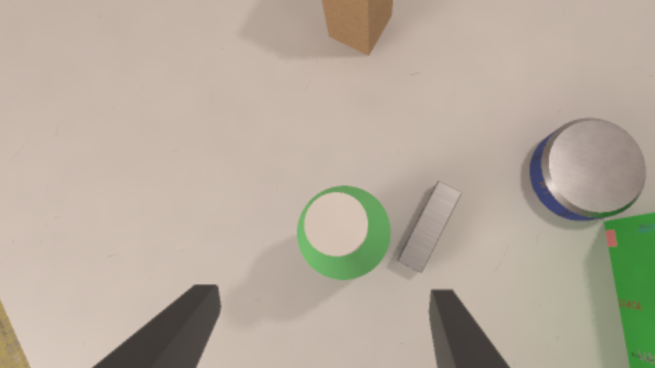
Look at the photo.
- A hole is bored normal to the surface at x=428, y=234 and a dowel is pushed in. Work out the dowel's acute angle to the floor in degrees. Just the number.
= 90
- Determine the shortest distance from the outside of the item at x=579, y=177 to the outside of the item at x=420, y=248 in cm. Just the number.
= 6.7
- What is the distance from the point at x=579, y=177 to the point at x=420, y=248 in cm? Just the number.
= 14.1
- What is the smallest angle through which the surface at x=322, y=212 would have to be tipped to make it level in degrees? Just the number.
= 0
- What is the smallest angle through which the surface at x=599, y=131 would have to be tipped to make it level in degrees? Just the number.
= 0
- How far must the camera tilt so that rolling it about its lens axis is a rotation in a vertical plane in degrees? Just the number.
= 77
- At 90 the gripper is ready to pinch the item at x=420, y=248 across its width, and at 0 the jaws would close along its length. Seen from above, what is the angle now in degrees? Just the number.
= 63
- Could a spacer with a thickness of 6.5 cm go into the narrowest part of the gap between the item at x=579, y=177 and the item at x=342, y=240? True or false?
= true
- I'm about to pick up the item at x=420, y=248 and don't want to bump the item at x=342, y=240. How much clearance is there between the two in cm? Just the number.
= 1.3
